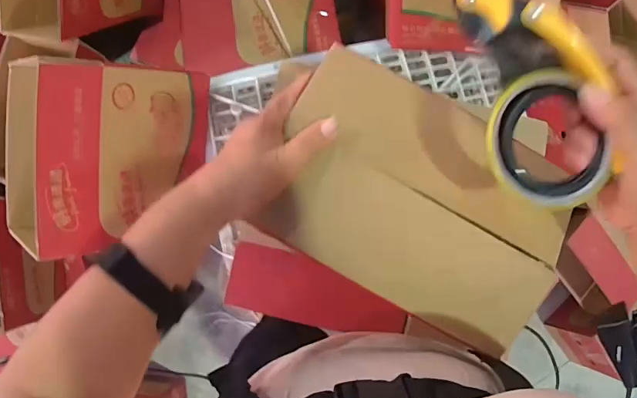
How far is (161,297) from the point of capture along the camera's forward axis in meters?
0.32

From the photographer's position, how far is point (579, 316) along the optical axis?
1159 mm

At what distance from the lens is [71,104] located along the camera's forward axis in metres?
0.54

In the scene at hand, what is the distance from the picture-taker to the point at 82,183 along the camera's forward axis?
57.1 cm

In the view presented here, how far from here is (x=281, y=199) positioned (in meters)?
0.38

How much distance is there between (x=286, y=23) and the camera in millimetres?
778

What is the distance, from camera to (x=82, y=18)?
0.65m

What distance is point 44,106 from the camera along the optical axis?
503mm

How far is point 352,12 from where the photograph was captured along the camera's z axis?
105.9cm
